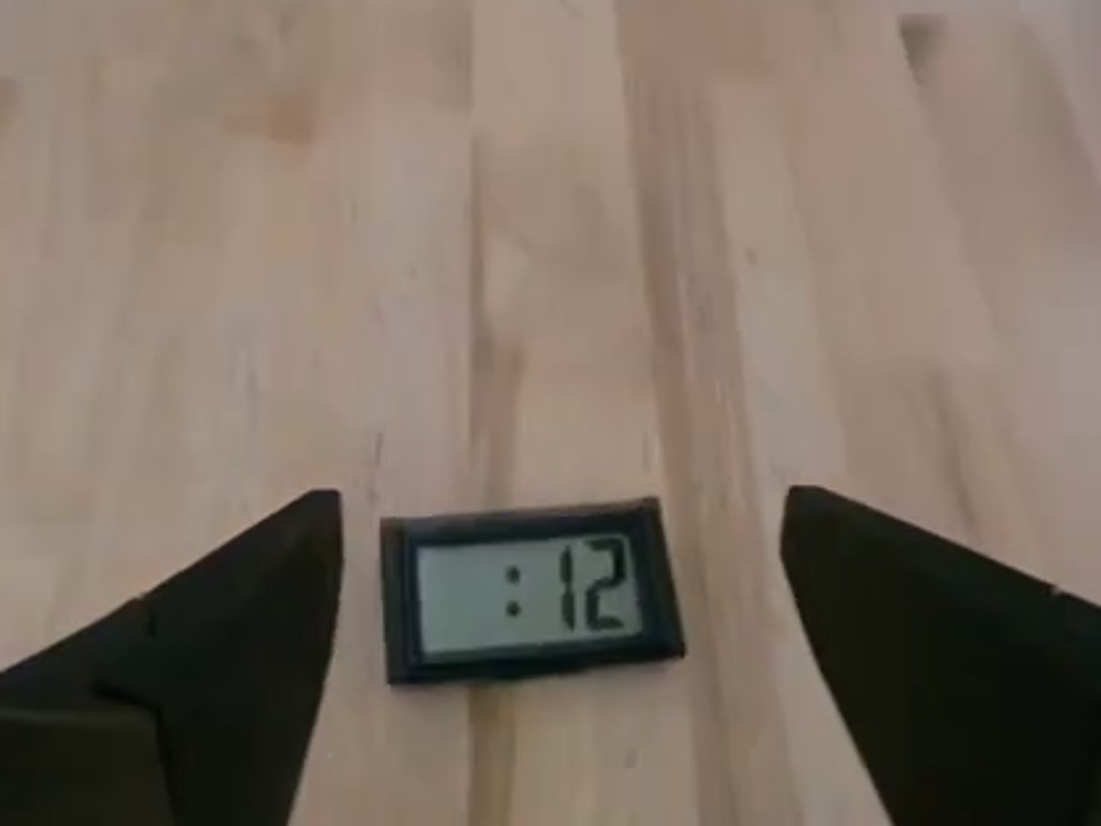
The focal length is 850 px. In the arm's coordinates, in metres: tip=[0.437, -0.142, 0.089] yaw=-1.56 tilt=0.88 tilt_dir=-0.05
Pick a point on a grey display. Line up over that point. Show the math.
Grey display: at (530, 593)
Going straight down, the gripper lands at: (505, 654)
Error right in the image ≈ 0.006 m
Error up in the image ≈ 0.013 m
Image right, in the arm's axes = (cos(yaw), sin(yaw)) = (cos(-1.56), sin(-1.56)) = (0.011, -1.000)
Image up, in the arm's axes = (-sin(yaw), cos(yaw)) = (1.000, 0.011)
Move = error right × image right + error up × image up = 0.006 × (0.011, -1.000) + 0.013 × (1.000, 0.011) = (0.013, -0.006) m
Target = tip + move = (0.437, -0.142) + (0.013, -0.006) = (0.450, -0.148) m
Distance to move = √(0.013² + (-0.006)²) = 0.014 m
Lined up before the move (within 0.02 m)? 0.014 < 0.02, so yes
